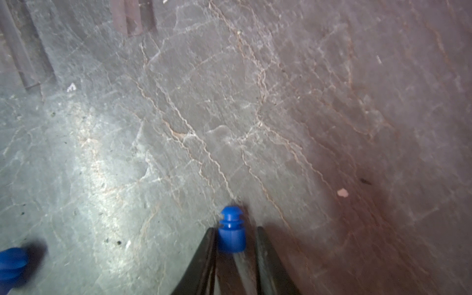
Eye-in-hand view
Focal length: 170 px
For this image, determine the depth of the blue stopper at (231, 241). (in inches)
3.6 inches
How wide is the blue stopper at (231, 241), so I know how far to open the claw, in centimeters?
1.5 centimeters
